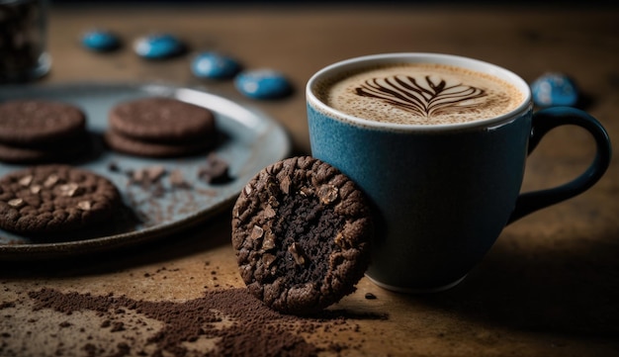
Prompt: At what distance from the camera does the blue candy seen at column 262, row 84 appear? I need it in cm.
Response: roughly 66.4 cm

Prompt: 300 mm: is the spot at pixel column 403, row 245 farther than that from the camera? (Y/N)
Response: Y

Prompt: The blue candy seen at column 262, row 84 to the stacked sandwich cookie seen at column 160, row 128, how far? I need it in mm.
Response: roughly 108 mm

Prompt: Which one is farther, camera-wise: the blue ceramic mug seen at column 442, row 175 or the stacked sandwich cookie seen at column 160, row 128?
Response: the stacked sandwich cookie

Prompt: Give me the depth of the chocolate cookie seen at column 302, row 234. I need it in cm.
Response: roughly 43.2 cm

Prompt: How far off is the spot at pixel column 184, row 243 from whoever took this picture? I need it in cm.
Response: roughly 48.8 cm

